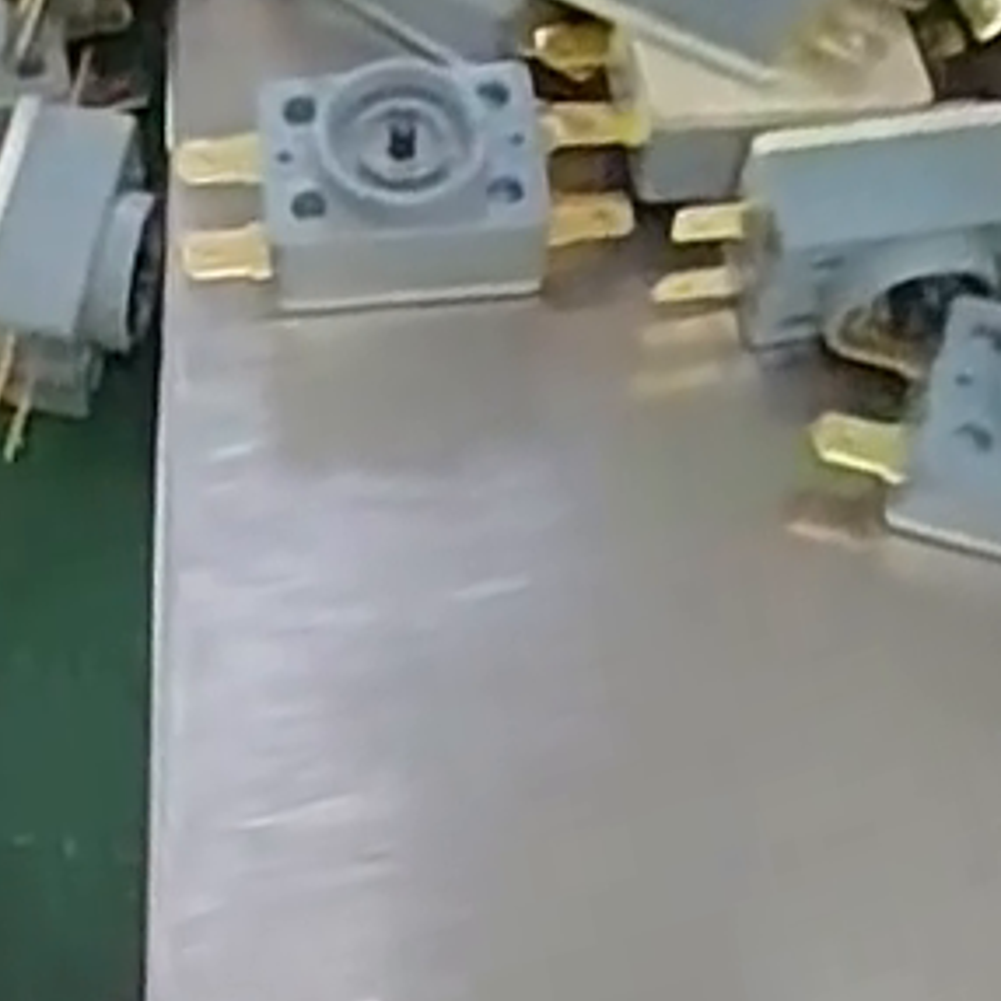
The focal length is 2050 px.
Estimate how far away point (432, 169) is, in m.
0.26
